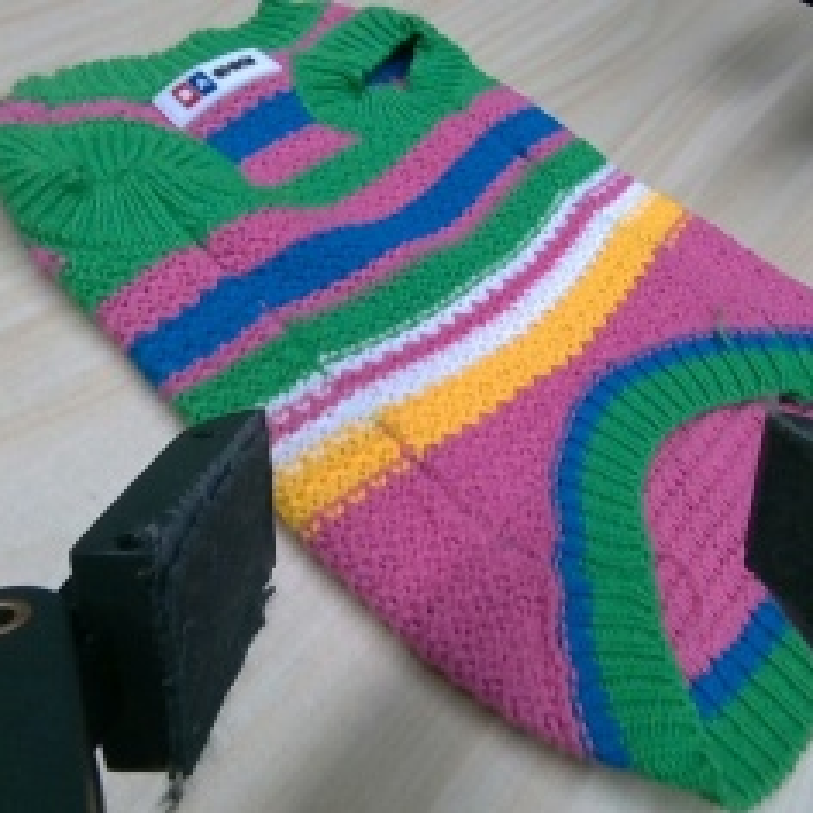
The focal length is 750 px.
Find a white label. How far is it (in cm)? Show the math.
Pixel: (225, 74)
Endpoints: (162, 111), (264, 53)
Apparent size = sqrt((264 - 162)^2 + (111 - 53)^2) = 117 px
Actual size: about 3.7 cm
Distance from the camera = focal length * actual size / apparent size = 750 * 3.7 / 117 = 23.7 cm
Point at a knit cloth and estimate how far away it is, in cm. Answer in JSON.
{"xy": [363, 260], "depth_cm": 19.8}
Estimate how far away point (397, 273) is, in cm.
20.0
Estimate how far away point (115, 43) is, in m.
0.25
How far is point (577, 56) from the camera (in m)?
0.30
